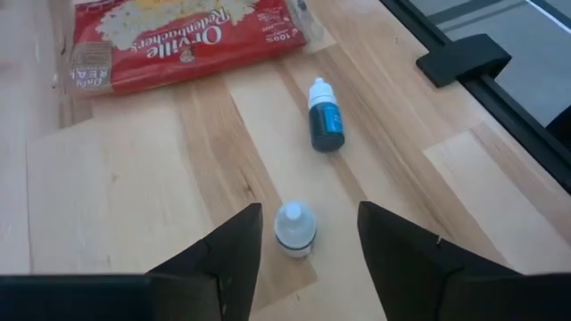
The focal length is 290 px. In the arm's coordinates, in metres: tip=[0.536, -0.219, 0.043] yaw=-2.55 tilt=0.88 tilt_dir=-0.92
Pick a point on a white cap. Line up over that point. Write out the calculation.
White cap: at (294, 228)
Spot straight below the gripper: (314, 232)
Offset right in the image ≈ -0.008 m
Offset up in the image ≈ 0.001 m
Image right, in the arm's axes = (cos(yaw), sin(yaw)) = (cos(-2.55), sin(-2.55)) = (-0.830, -0.558)
Image up, in the arm's axes = (-sin(yaw), cos(yaw)) = (0.558, -0.830)
Move = offset right × image right + offset up × image up = -0.008 × (-0.830, -0.558) + 0.001 × (0.558, -0.830) = (0.007, 0.004) m
New position = tip + move = (0.536, -0.219) + (0.007, 0.004) = (0.543, -0.215) m
Length of the move = √(0.007² + 0.004²) = 0.008 m
Lined up to begin with (within 0.02 m)? 0.008 < 0.02, so yes
